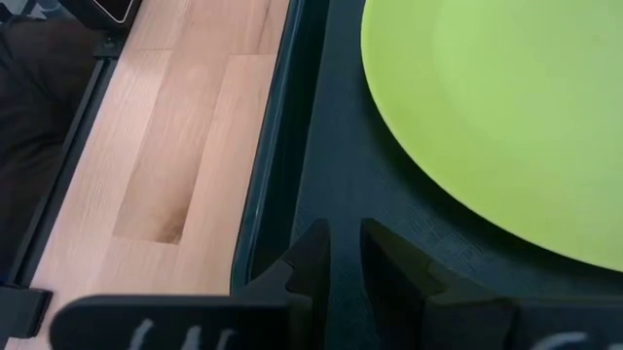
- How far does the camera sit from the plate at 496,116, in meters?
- About 0.151 m.
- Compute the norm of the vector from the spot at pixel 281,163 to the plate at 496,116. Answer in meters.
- About 0.107 m.
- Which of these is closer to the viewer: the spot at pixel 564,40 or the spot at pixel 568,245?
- The spot at pixel 568,245.
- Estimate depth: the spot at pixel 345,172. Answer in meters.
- About 0.163 m.
